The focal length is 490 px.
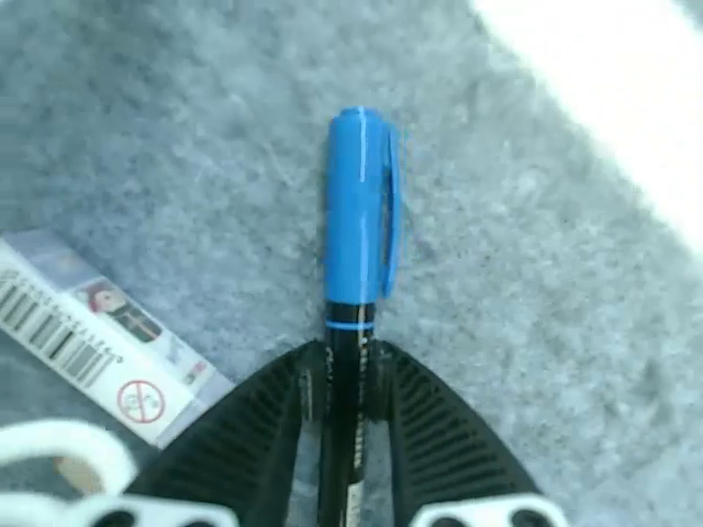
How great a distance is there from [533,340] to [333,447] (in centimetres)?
5.3

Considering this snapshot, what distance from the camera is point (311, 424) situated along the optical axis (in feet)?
0.384

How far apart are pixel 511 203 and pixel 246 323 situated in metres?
0.068

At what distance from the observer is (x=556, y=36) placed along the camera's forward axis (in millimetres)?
108

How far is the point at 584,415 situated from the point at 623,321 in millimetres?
25

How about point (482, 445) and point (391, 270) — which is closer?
point (482, 445)

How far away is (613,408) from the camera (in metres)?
0.122

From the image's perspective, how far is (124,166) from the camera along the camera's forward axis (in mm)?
113

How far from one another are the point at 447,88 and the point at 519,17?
0.82 inches

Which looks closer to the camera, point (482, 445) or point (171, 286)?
point (482, 445)

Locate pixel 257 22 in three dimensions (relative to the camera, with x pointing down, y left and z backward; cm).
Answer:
(-5.2, 2.3, -10.7)

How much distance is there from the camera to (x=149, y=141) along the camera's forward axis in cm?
11.2

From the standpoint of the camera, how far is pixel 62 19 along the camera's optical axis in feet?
0.352

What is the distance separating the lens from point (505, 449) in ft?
0.296

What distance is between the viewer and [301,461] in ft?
0.395

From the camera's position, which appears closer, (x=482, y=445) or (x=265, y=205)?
(x=482, y=445)

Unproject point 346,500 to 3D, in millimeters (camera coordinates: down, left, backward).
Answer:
(54, 4, -113)

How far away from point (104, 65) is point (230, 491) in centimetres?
9.2

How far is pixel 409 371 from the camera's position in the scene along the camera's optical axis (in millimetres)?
110

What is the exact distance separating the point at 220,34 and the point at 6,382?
0.323ft

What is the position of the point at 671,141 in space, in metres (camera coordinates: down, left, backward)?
(-0.028, -0.069, -0.112)
